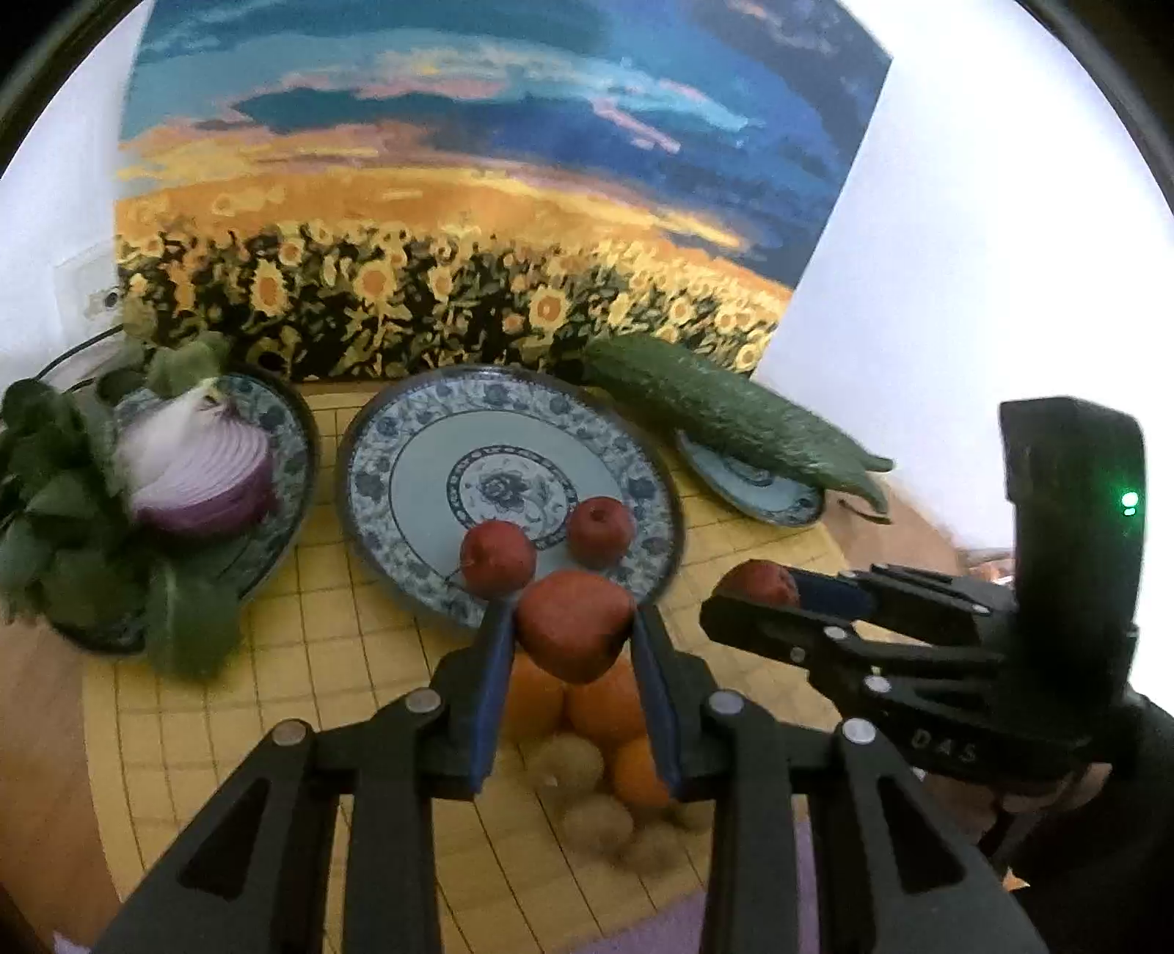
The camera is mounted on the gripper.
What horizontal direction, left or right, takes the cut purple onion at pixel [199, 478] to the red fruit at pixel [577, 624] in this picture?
right
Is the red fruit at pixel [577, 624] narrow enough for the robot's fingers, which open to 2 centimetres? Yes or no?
no
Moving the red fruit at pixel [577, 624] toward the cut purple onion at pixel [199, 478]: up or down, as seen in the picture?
up
